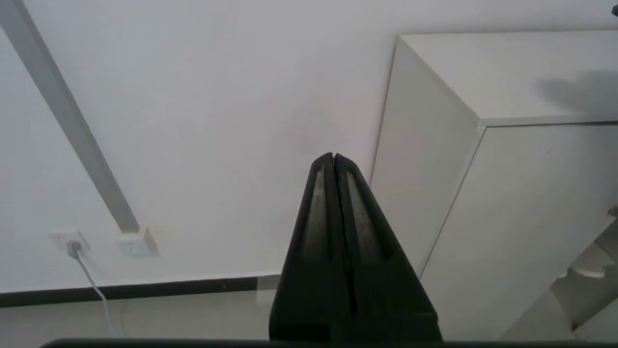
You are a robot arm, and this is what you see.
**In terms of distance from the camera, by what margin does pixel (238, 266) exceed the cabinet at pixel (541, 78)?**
It's 20.2 in farther away.

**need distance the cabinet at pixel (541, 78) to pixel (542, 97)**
Close to 2.2 in.

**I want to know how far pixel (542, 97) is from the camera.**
Roughly 12.5 in from the viewpoint.

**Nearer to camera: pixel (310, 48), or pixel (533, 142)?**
That would be pixel (533, 142).

